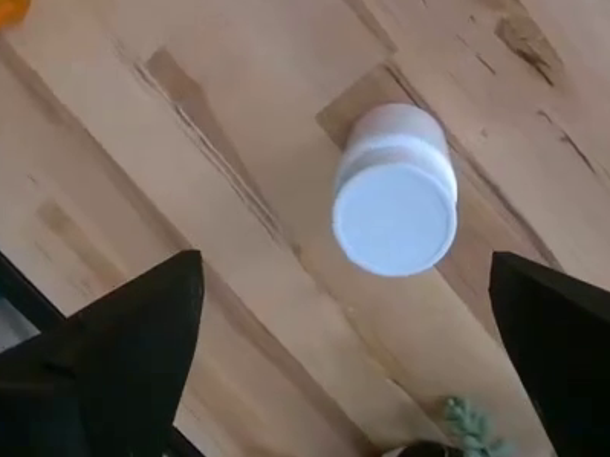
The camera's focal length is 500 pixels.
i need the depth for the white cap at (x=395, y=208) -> Roughly 14.1 centimetres.
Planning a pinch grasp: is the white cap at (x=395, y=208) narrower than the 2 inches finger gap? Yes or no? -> Yes.
